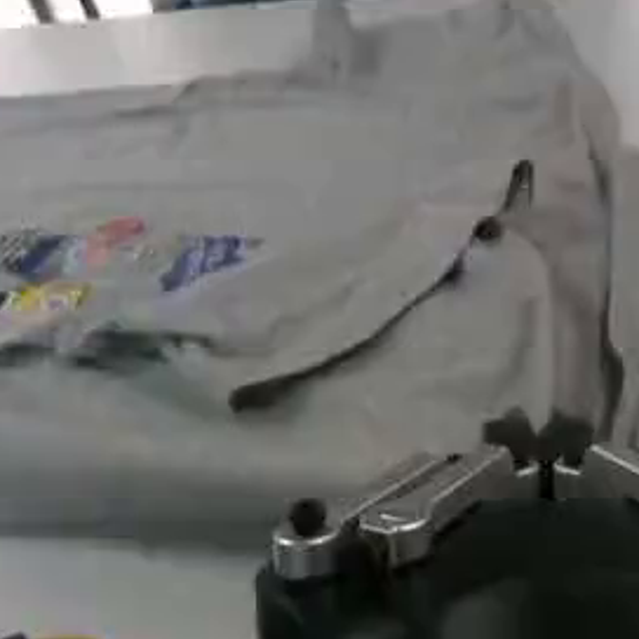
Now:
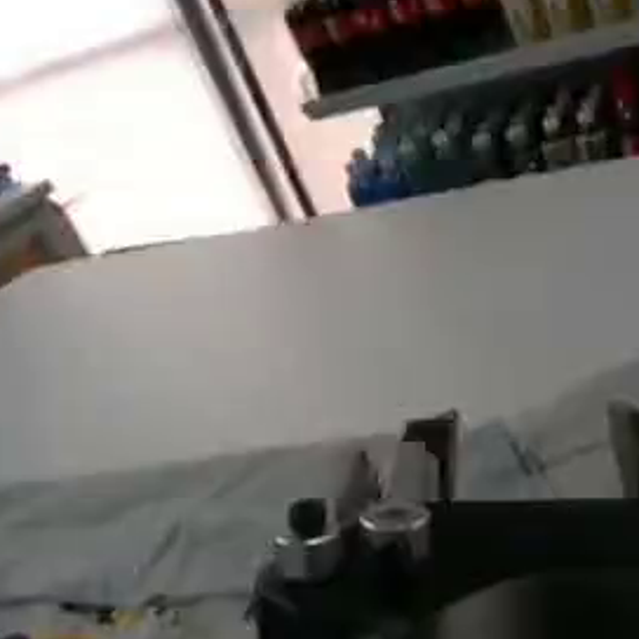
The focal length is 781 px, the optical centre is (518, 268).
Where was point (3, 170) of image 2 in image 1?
out of view
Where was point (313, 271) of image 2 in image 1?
[141, 67]
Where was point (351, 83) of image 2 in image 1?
out of view
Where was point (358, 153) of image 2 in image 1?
out of view
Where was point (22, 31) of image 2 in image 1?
out of view
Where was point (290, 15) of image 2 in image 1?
out of view
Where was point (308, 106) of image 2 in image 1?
out of view
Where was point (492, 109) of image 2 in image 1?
out of view
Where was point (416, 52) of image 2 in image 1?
out of view
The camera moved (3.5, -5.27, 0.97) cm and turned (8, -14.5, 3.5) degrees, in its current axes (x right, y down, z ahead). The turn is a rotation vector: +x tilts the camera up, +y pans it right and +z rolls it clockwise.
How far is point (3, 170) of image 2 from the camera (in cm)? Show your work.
In image 1: out of view, so can't triangulate
Depth: about 143.6 cm
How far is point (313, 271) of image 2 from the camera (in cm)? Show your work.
In image 1: (141, 67)
Lens distortion: small
With the camera's turn undone = (141, 67) rotated by (-8, 14.5, -3.5) degrees = (361, 207)
Disparity in y = 207 - 271 = -64 px
Pixels from centre = 207 - 268 = -61 px
Depth = (focal length * move down - pixels from centre * move ahead) / disparity = (781 * (-5.27) - (-61) * 0.97) / (-64) = (-4115.87 - (-59.17)) / (-64) = -4056.7 / (-64) = 63.4 cm
